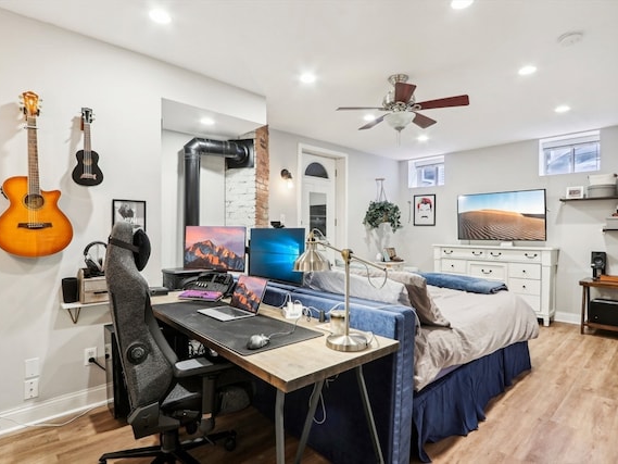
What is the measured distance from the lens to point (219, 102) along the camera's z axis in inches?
126

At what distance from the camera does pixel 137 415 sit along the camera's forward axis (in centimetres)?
139

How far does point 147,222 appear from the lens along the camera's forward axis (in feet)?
9.04

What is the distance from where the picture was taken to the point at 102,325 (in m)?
2.57

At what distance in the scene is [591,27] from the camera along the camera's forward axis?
7.35ft

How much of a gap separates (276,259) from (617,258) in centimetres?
450

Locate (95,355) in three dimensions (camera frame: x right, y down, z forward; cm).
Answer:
(-150, 87, 253)

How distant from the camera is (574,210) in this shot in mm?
4600

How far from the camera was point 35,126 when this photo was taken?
87.3 inches

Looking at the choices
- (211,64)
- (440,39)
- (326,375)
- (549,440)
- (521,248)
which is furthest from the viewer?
(521,248)

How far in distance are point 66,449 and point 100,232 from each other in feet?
4.36

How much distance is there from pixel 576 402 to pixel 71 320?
11.9 ft

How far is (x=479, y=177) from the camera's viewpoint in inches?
218

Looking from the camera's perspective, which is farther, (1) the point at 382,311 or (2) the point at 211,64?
(2) the point at 211,64

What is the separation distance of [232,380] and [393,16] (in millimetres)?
2284

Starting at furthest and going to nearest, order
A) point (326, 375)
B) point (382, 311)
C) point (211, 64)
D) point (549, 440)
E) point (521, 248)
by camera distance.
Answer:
point (521, 248), point (211, 64), point (549, 440), point (382, 311), point (326, 375)

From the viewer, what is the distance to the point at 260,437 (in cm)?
214

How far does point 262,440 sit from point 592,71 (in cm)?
373

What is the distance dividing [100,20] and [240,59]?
3.06 ft

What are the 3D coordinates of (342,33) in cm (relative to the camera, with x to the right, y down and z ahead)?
(23, -136, 240)

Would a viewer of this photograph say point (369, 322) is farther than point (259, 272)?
No

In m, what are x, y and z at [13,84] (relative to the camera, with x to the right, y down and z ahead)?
(-1.82, -0.91, 2.25)

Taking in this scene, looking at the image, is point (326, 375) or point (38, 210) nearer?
point (326, 375)
